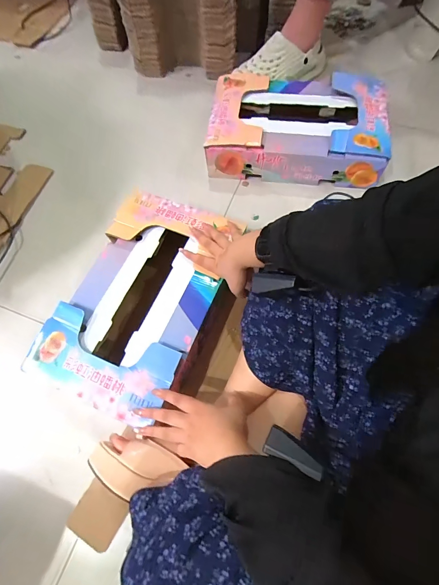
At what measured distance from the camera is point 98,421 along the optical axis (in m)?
0.564

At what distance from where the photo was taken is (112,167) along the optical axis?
3.745ft

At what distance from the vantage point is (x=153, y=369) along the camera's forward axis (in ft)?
1.634

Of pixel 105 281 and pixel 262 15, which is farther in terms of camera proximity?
pixel 262 15

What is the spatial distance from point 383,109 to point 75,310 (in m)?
0.797

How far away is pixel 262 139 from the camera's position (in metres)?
0.688

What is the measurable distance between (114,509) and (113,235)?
476 mm

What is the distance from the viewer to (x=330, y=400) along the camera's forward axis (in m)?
0.446

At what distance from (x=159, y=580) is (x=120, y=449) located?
18.8 centimetres

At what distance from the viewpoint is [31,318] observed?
0.651 meters

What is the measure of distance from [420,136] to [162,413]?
2.922 feet

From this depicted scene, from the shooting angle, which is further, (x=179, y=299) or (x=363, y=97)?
(x=363, y=97)

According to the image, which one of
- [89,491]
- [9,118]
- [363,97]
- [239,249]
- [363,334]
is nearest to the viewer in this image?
[363,334]

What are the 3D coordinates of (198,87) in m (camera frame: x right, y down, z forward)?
(-0.059, -0.593, 0.902)

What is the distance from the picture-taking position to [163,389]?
480 millimetres

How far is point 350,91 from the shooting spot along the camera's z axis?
28.55 inches

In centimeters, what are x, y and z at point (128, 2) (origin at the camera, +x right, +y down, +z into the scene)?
(-21.5, -68.7, 73.9)

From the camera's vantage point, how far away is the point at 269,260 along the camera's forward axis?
0.429m

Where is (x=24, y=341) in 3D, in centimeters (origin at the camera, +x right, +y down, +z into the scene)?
(-40.1, 10.2, 64.2)

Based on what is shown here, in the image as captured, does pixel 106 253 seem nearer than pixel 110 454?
No

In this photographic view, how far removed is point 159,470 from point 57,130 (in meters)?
1.112

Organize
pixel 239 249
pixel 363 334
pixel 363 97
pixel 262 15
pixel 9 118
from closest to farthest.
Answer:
pixel 363 334 < pixel 239 249 < pixel 363 97 < pixel 262 15 < pixel 9 118

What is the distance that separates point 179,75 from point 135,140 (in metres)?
0.259
